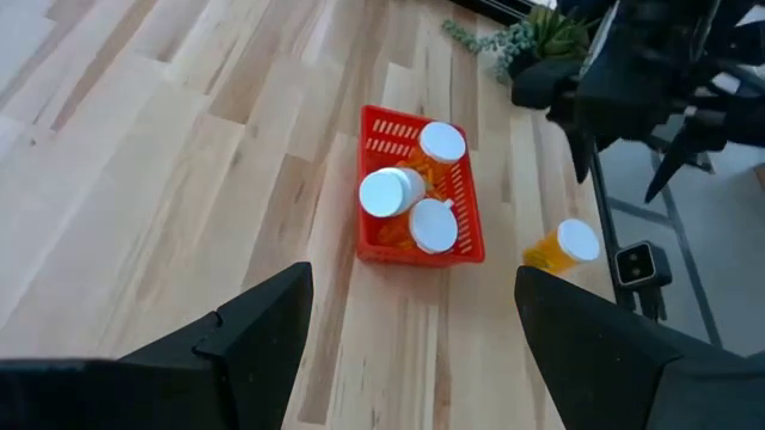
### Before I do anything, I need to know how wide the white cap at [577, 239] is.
approx. 1.8 inches

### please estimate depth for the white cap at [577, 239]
approx. 14.9 inches

